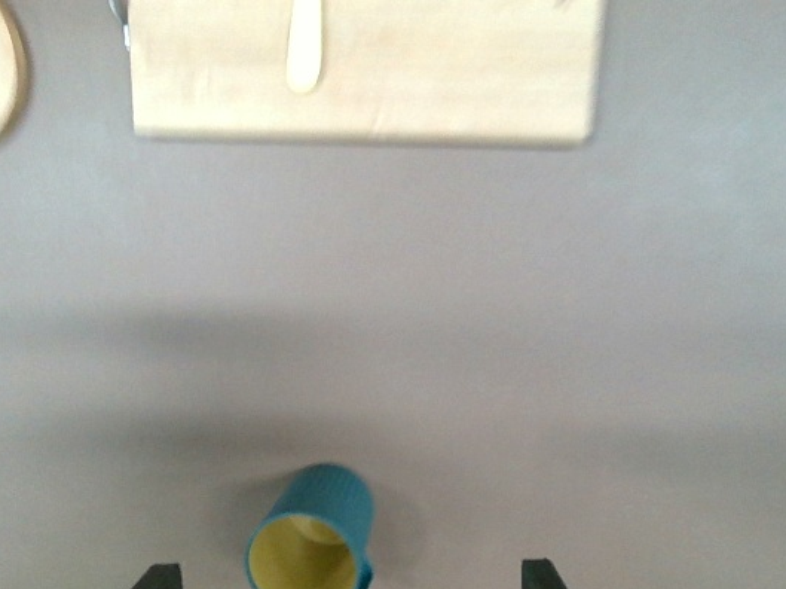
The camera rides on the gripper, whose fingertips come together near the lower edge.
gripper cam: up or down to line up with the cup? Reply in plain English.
The gripper, to aim squarely at the cup, must move in the image down.
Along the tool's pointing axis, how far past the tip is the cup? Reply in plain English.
The axial distance from the jaws to the cup is 26.0 centimetres.
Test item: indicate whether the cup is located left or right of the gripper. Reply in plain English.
Relative to the end effector, the cup falls on the left.
